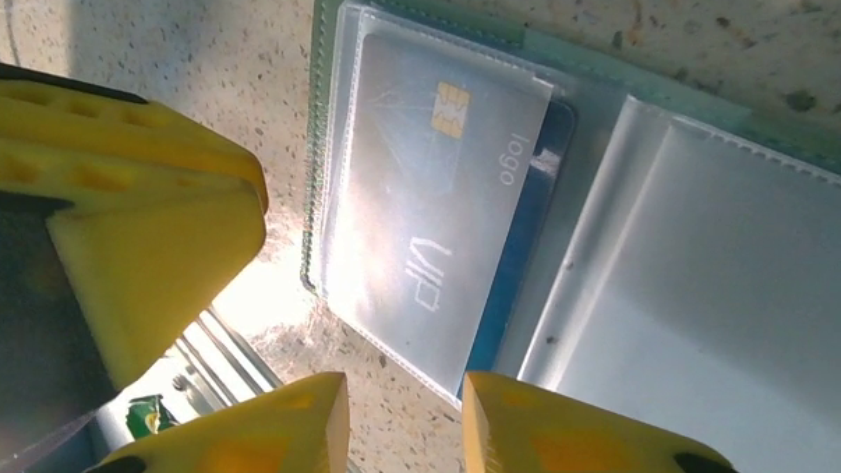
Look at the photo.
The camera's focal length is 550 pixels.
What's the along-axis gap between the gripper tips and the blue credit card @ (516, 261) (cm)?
approximately 3.3 cm
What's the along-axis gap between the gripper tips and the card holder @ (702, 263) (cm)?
approximately 1.2 cm
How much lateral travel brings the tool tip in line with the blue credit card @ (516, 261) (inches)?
right by 1.0 in
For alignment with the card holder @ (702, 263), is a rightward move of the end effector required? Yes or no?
yes
